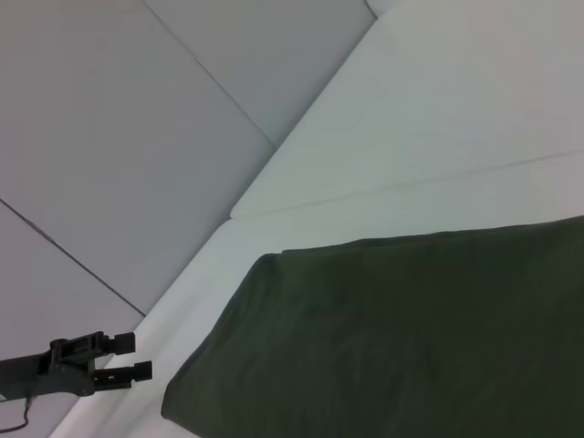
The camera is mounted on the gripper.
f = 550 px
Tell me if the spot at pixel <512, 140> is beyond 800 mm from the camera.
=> no
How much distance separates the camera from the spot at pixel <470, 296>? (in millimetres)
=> 401 mm
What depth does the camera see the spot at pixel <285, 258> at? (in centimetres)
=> 66.1 cm
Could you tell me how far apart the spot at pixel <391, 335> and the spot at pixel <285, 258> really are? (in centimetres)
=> 25.0 cm
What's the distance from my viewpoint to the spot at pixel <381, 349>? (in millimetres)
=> 427 mm
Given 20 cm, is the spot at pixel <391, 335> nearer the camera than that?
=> no
